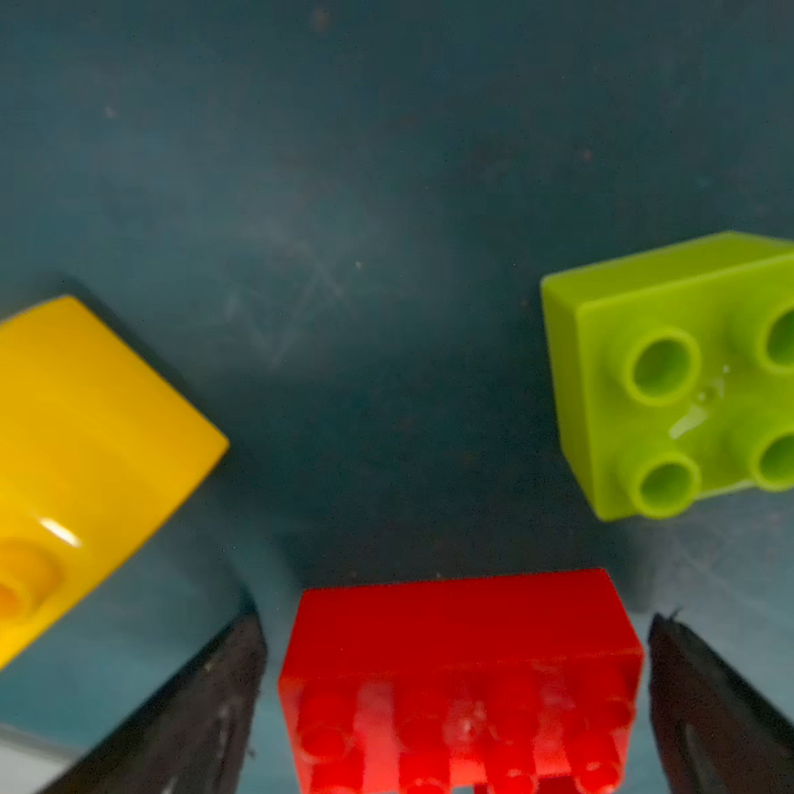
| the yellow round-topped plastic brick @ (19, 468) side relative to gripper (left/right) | left |
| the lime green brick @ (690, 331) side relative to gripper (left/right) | right |
